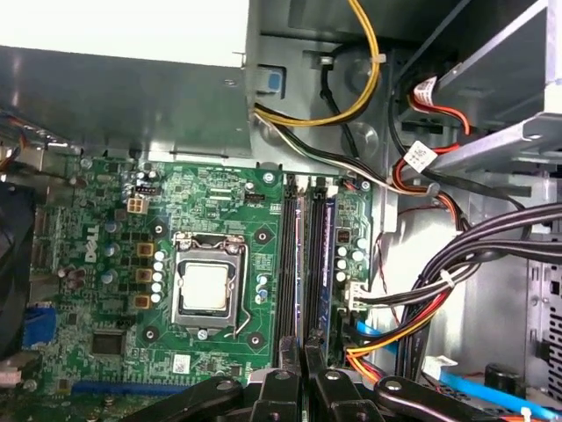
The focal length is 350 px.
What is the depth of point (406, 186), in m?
0.244
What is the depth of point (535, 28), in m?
0.146
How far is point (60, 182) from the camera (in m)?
0.235
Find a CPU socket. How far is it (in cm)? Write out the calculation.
Position in the image: (212, 261)
Opposite edges: (207, 330), (211, 234)
Size in the image = √((211 - 207)² + (330 - 234)²) = 96 px
True size ≈ 6.8 cm
Depth = focal length × true size / size in the image = 350 × 6.8 / 96 = 24.8 cm
